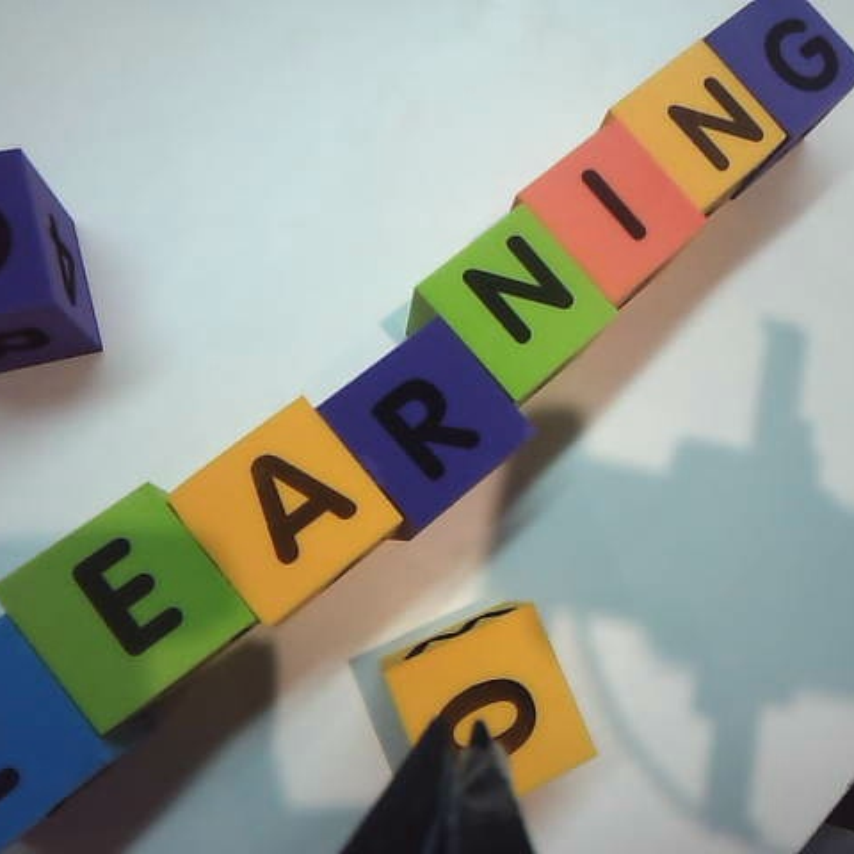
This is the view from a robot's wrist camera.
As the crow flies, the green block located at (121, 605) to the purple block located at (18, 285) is 10.1 cm.
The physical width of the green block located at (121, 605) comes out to 4.9 cm.
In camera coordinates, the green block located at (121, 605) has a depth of 22.1 cm.
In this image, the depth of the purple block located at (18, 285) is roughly 24.0 cm.
